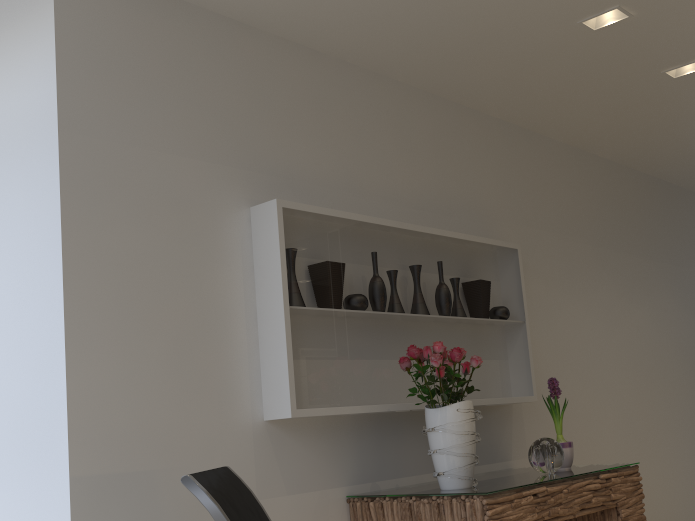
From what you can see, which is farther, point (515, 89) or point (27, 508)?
point (515, 89)

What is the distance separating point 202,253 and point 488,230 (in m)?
2.16

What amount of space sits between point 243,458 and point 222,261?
0.82 meters

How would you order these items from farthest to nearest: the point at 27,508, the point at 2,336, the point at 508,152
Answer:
the point at 508,152 → the point at 2,336 → the point at 27,508

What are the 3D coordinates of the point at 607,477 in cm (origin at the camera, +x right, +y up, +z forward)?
(126, -105, 420)

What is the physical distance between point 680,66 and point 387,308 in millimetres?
2264

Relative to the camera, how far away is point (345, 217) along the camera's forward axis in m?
4.09

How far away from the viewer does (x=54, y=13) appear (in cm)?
337

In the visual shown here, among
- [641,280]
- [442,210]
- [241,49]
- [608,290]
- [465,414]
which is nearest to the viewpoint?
[465,414]

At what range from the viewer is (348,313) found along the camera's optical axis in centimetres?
398

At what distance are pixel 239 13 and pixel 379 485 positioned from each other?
7.38 ft

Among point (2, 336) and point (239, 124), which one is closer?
point (2, 336)

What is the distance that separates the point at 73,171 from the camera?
3297mm

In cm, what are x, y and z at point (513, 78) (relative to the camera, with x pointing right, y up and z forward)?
(93, 101, 495)

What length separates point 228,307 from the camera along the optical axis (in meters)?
3.70

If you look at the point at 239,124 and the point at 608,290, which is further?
the point at 608,290

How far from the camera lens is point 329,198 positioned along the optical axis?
4282 millimetres

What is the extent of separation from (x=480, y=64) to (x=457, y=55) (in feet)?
0.64

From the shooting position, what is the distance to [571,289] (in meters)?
5.88

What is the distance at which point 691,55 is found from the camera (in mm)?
4803

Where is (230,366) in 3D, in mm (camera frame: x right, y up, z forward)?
(-478, -435, 3648)

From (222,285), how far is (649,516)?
3974 millimetres

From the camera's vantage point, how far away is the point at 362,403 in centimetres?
393
